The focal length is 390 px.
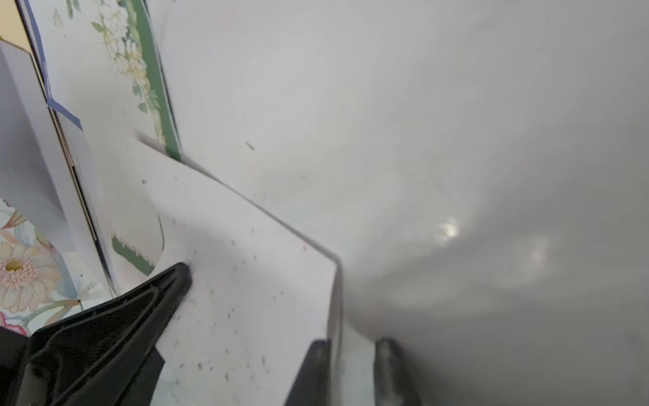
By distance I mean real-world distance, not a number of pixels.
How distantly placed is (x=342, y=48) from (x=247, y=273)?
0.090 m

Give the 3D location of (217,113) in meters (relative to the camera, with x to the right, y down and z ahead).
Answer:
(-0.032, -0.026, 0.118)

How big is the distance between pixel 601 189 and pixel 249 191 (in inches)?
3.69

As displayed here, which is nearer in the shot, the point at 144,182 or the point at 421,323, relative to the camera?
the point at 421,323

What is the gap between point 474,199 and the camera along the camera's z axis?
0.215 ft

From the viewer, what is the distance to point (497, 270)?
0.068m

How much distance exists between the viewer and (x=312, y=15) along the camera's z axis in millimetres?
74

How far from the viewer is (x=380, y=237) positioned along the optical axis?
0.087m

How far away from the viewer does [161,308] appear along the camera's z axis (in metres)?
0.172

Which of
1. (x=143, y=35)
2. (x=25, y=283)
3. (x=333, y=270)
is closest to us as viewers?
(x=333, y=270)

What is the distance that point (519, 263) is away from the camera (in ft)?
0.212

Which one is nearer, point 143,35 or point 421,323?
point 421,323

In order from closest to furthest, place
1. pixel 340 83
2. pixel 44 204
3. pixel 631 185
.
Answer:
pixel 631 185 < pixel 340 83 < pixel 44 204

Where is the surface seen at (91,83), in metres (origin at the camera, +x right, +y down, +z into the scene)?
(-0.116, -0.057, 0.198)

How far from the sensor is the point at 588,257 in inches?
2.19

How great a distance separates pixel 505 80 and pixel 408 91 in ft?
0.057

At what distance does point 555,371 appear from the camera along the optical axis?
68mm

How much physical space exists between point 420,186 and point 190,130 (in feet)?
0.305

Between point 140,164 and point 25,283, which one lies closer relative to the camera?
point 140,164

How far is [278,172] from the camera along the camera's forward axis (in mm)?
106

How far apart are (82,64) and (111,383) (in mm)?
139

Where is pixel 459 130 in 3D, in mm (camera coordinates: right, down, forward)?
(22, -11, 62)
